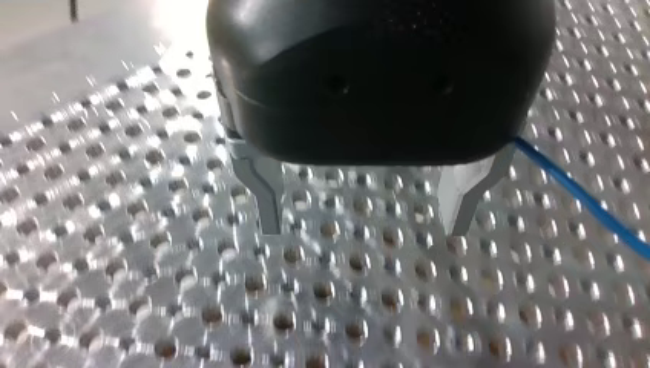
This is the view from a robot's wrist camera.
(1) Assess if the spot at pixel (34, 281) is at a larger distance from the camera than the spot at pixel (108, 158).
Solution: no
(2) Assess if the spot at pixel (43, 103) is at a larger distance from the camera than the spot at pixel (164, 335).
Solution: yes
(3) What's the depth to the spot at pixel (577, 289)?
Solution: 7.9 inches
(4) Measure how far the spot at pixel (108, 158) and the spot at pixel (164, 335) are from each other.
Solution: 3.6 inches
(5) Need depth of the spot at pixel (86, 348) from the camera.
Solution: 6.9 inches
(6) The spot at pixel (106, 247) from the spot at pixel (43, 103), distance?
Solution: 3.7 inches
